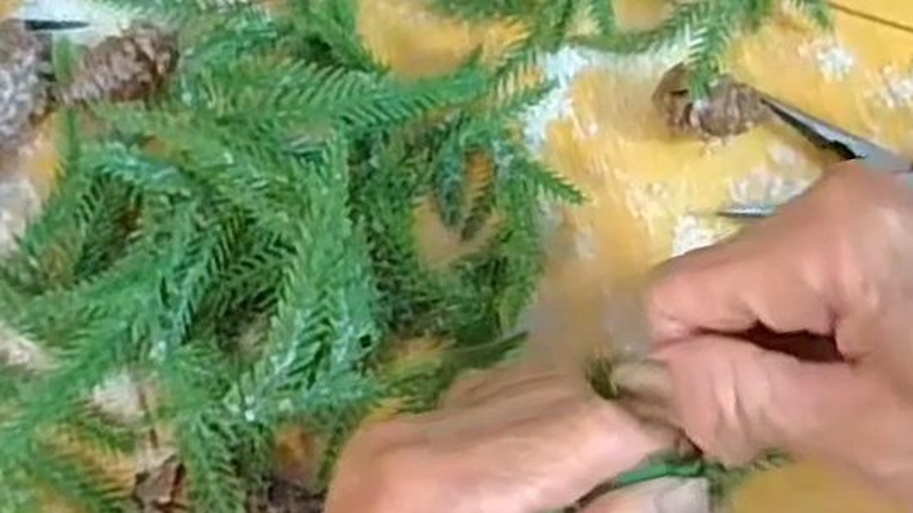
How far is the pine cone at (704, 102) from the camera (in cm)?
32.5
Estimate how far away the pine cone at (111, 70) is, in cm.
32.4
